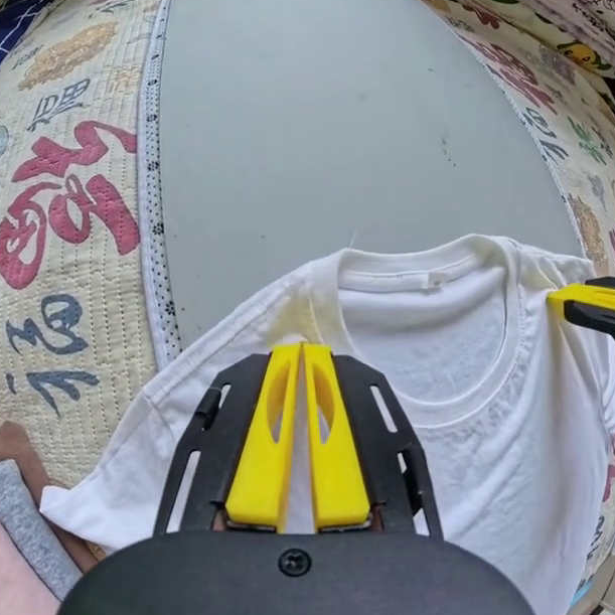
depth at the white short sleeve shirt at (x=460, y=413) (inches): 7.7
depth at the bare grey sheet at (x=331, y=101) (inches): 9.4
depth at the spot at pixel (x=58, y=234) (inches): 7.6
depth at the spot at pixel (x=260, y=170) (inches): 8.4
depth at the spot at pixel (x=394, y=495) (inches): 2.3
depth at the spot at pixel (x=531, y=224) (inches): 9.9
